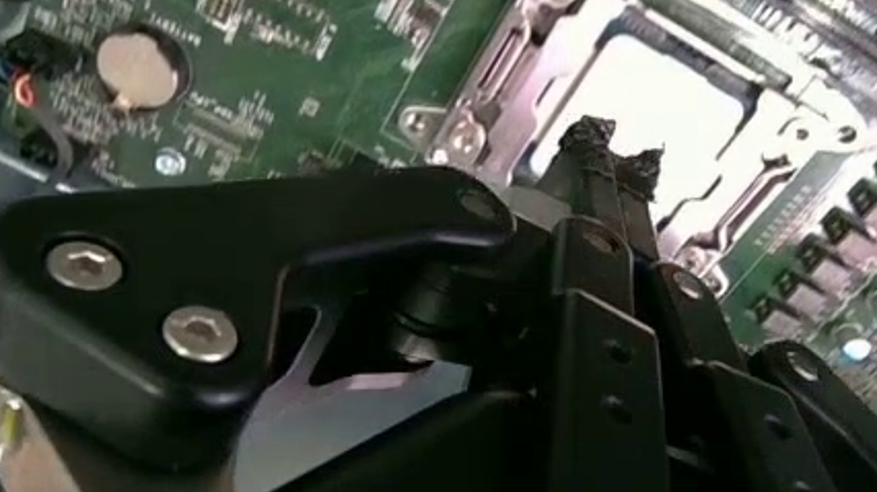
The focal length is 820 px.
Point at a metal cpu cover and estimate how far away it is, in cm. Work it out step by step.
Position in the image: (581, 48)
Opposite edges: (494, 34), (804, 163)
Span in pixels = √((804 - 494)² + (163 - 34)²) = 336 px
Physical span ≈ 8.4 cm
Depth = focal length · physical span / span in pixels = 820 · 8.4 / 336 = 20.5 cm
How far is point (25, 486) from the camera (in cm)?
7.2
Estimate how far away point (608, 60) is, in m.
0.191
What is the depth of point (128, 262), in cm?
7.5
